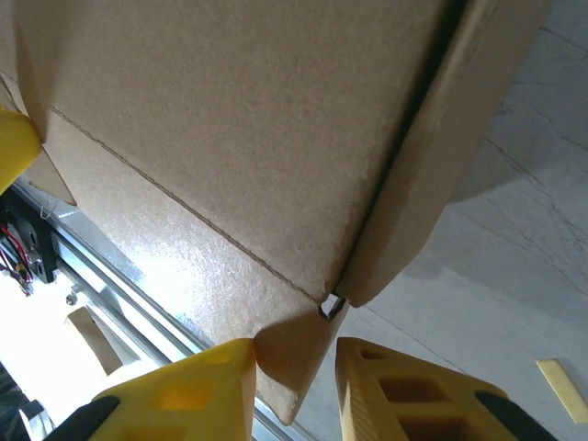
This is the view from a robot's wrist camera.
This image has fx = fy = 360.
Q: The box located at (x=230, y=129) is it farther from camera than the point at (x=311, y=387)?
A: no
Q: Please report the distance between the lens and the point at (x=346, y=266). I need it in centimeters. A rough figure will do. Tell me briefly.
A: In this image, the depth of the point at (x=346, y=266) is roughly 6 cm.
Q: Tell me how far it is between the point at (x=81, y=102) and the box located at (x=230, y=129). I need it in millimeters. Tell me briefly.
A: distance from the point at (x=81, y=102) to the box located at (x=230, y=129) is roughly 57 mm
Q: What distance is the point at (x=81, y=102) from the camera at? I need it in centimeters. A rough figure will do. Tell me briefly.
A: From where the picture was taken, the point at (x=81, y=102) is about 10 cm away.
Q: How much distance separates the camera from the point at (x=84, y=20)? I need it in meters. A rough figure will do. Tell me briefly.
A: The z-distance from the camera to the point at (x=84, y=20) is 0.08 m.
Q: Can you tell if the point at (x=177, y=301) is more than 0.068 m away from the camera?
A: yes
